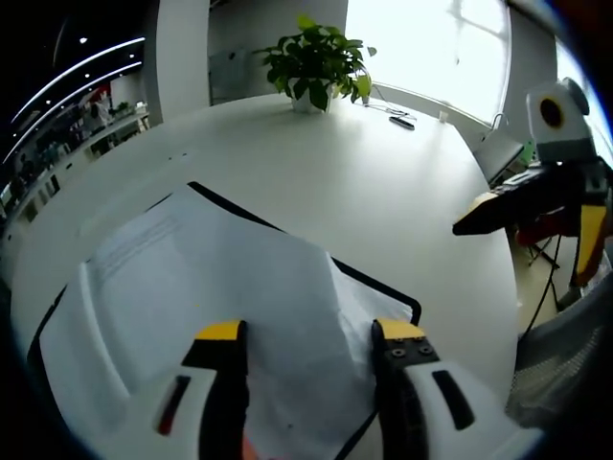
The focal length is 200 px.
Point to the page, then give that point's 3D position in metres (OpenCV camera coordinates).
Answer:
[238, 278], at (-0.053, 0.036, 0.144)

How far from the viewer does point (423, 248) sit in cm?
19.0

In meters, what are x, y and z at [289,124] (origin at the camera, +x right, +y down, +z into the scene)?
(-0.052, -0.282, 0.483)

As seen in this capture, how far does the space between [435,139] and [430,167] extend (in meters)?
0.34

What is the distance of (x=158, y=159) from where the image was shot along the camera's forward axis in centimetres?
32.9

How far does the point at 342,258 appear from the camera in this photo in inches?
6.98

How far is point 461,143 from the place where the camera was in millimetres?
647

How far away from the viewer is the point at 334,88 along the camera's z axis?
520 millimetres

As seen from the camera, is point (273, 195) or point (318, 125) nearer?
point (273, 195)

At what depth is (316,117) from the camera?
55.9 centimetres

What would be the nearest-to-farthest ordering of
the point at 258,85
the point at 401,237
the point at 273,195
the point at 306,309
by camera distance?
the point at 306,309 < the point at 401,237 < the point at 273,195 < the point at 258,85

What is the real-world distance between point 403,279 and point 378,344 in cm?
8.7

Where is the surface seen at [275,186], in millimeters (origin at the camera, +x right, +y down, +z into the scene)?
(-44, -57, 254)

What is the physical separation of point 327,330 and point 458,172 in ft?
1.55

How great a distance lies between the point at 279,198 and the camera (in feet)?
0.77

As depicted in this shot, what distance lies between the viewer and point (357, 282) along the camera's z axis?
5.91 inches

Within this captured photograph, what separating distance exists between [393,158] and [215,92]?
3.51 metres

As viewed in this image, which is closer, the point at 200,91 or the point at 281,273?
the point at 281,273
